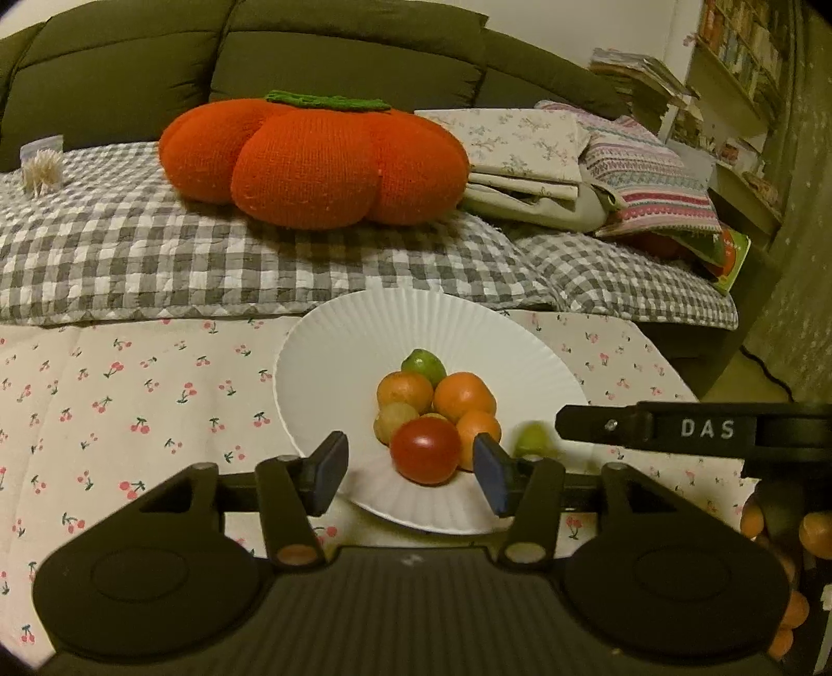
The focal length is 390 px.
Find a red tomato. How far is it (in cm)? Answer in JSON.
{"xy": [426, 449], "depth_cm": 19.5}
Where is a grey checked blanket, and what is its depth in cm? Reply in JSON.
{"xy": [117, 245], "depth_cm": 26.2}
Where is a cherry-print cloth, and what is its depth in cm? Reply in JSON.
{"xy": [105, 409], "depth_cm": 20.4}
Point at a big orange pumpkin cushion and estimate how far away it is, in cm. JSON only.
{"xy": [296, 167], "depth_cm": 27.8}
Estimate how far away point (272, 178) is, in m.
0.274
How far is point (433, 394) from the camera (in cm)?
25.6
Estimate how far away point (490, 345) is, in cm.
31.3
